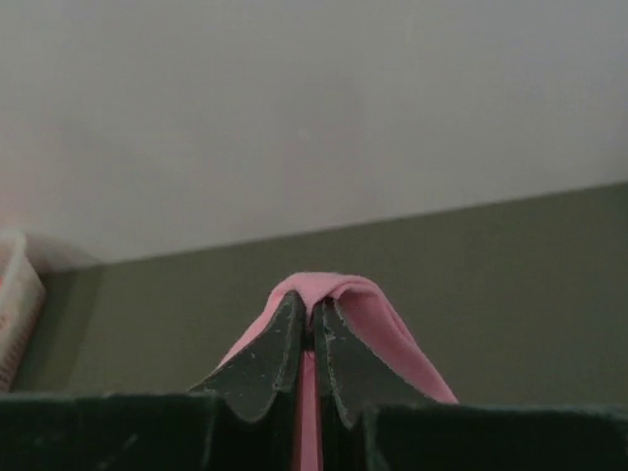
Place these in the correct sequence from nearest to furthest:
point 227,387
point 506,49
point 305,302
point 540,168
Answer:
1. point 227,387
2. point 305,302
3. point 506,49
4. point 540,168

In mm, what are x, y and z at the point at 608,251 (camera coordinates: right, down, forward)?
(334, 18, 548)

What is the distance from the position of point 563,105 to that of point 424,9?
0.624ft

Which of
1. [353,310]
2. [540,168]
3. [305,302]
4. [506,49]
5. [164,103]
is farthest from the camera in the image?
[540,168]

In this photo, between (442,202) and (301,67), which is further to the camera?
(442,202)

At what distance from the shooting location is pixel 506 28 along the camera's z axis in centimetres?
43.9

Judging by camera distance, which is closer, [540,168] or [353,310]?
[353,310]

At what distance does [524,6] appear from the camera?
0.42 m

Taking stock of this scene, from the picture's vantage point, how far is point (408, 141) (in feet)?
1.81

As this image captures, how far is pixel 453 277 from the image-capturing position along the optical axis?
22.91 inches

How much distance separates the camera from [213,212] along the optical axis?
657 mm

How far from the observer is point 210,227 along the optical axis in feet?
2.25

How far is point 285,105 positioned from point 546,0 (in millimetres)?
259

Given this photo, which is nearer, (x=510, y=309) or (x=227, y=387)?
(x=227, y=387)

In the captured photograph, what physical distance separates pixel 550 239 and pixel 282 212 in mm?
333

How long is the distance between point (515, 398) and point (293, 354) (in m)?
0.46

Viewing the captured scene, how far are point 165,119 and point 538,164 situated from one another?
428mm

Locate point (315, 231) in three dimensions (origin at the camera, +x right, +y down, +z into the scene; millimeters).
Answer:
(2, -6, 683)

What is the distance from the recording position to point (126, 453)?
1.25 inches

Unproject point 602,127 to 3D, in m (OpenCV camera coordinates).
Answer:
(0.315, -0.117, 0.528)

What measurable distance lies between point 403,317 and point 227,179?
26.9cm

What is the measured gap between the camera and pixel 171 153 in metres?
0.57

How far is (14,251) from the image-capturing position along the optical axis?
67.5 centimetres
